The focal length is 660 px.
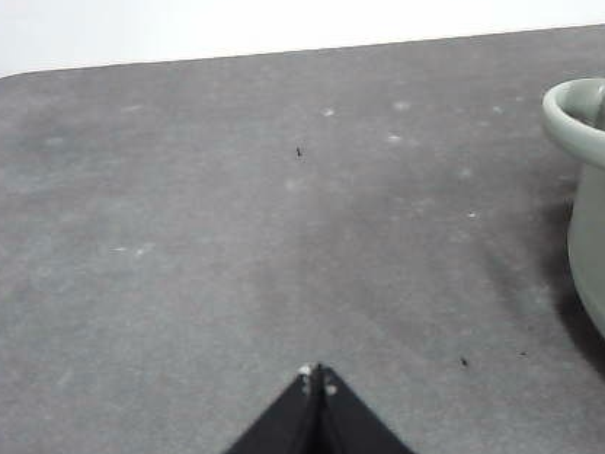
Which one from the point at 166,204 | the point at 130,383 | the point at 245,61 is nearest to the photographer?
the point at 130,383

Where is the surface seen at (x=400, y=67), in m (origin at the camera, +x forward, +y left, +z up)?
(0.664, -0.098, 0.158)

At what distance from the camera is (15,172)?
0.515 m

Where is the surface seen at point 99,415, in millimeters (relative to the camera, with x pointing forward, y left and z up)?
(288, 88, -82)

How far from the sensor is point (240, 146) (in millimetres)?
527

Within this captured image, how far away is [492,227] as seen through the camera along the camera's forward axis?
0.396m

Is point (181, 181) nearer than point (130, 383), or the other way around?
point (130, 383)

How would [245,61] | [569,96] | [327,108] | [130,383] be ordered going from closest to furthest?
[569,96] → [130,383] → [327,108] → [245,61]

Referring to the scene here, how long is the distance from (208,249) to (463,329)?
0.161m

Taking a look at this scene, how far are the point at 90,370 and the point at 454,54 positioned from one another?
0.515 metres

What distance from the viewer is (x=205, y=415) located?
0.928ft

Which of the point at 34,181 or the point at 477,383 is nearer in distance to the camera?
the point at 477,383

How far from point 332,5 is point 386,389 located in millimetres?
530

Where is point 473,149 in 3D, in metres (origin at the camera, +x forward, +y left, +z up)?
(0.491, -0.127, 0.058)

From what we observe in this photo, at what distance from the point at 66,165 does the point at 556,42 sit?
0.498m

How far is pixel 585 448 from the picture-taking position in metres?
0.251

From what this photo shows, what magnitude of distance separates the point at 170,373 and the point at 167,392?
0.040ft

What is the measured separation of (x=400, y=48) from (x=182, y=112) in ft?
0.843

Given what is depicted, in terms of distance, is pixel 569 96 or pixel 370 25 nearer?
pixel 569 96

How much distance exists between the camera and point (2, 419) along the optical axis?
0.954ft

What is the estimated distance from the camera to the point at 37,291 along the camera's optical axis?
0.374 meters

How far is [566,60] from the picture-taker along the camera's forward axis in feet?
2.112

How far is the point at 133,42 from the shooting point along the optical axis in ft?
2.386
